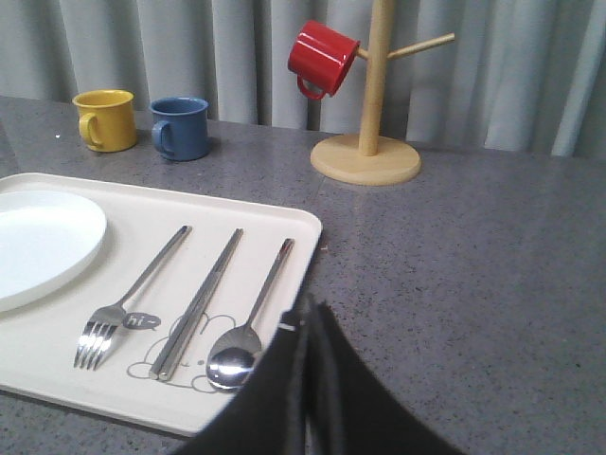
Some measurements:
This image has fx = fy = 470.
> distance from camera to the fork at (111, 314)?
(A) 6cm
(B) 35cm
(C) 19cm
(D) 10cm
B
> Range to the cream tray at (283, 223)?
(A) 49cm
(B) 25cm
A
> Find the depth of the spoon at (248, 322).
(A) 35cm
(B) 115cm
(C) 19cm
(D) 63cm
A
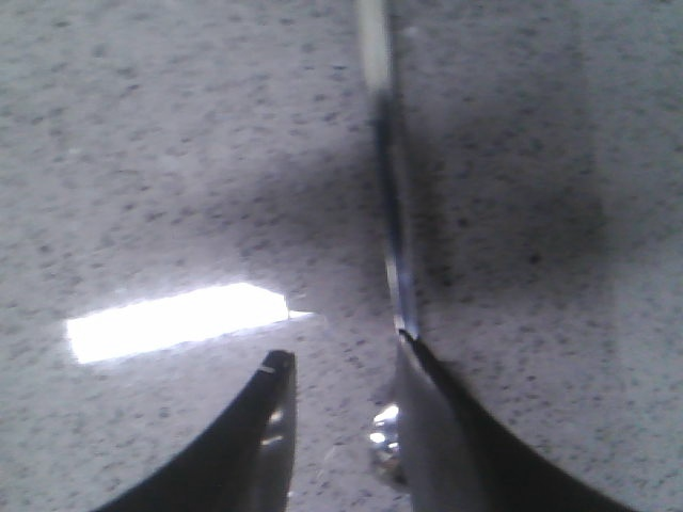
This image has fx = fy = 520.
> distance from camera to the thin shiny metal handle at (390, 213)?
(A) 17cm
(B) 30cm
A
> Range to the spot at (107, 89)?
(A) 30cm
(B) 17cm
B
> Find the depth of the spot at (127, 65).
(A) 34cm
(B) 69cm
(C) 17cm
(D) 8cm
C
